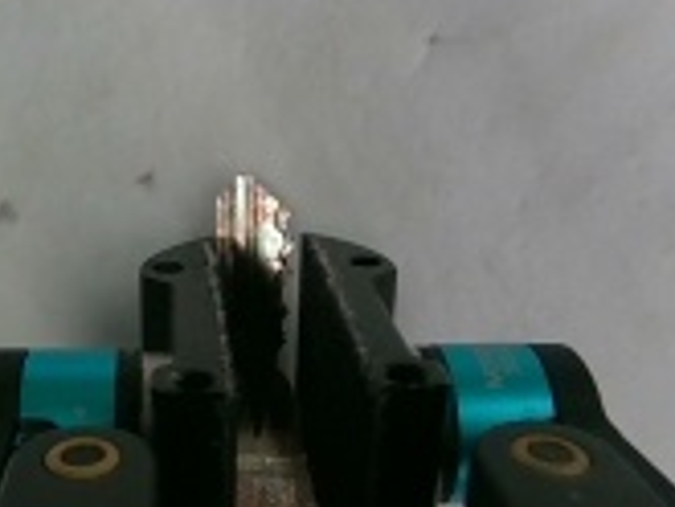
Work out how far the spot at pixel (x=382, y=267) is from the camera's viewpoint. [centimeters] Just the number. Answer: 9.2
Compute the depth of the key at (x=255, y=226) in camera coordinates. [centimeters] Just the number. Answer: 10.4
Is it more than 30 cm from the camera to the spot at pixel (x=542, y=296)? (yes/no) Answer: No
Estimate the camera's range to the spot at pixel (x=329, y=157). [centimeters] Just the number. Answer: 11.1
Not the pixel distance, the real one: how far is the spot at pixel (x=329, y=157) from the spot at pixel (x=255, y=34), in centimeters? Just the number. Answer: 1.7
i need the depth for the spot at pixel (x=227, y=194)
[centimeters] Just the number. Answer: 10.8
